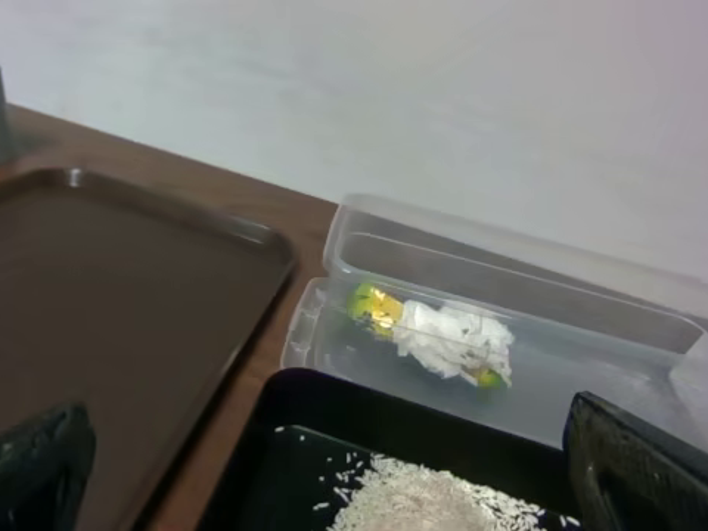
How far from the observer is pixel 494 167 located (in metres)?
0.568

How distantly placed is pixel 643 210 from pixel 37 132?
75.2 centimetres

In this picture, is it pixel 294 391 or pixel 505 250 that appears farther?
pixel 505 250

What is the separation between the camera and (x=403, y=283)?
0.380 metres

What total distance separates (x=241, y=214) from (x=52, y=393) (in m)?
0.300

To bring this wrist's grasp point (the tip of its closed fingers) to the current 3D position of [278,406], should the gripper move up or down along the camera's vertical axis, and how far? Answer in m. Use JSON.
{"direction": "down", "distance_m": 0.052}

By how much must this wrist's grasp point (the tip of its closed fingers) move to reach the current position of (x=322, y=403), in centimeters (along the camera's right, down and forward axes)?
(-1.3, 5.1, 20.0)

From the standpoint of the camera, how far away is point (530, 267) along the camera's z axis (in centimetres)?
59.6

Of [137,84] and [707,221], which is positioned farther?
[137,84]

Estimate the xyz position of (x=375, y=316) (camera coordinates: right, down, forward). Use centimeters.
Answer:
(1.6, 4.0, 37.7)

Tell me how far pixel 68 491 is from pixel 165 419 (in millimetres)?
210

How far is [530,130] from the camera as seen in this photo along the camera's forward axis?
1.785 feet

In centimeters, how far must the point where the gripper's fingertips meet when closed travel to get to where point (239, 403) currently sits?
22.9

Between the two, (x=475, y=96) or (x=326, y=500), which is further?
(x=475, y=96)

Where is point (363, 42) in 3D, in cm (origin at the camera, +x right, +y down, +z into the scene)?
(1.0, -25.1, 53.7)

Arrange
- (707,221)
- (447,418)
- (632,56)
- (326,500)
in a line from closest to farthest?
(326,500)
(447,418)
(632,56)
(707,221)

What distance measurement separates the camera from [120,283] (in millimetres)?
374

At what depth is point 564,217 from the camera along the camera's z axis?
0.578m

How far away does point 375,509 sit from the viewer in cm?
26.7

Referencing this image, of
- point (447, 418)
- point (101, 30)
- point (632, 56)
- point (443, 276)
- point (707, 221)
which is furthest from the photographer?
point (101, 30)

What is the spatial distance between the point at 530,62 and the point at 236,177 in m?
0.369

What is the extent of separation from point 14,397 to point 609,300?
0.441 m

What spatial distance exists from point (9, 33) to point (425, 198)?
1.996 feet

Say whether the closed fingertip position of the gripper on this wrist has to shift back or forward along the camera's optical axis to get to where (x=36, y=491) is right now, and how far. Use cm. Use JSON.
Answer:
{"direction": "back", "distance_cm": 1.7}

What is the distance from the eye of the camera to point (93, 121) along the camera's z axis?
0.648m

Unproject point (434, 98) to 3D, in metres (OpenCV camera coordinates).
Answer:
(0.090, -0.190, 0.549)

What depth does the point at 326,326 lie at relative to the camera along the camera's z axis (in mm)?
390
